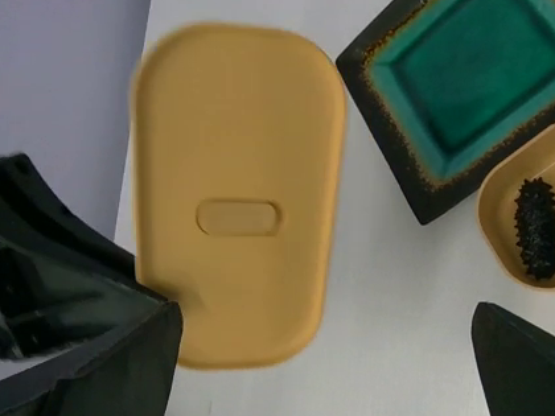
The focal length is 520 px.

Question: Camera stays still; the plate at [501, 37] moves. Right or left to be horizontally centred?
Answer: left

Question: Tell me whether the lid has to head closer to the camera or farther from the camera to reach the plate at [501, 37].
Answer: farther

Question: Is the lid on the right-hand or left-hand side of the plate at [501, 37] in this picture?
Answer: left

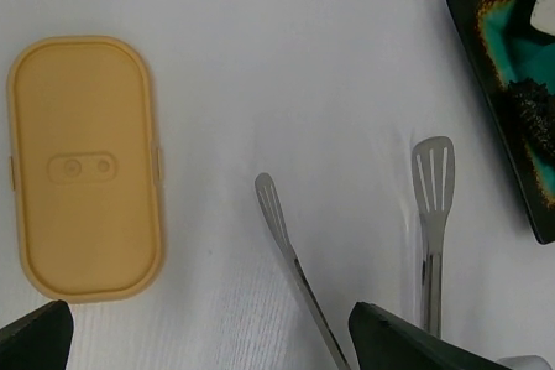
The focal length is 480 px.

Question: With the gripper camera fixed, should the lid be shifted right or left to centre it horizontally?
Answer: right

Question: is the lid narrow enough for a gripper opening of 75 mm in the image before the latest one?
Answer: no

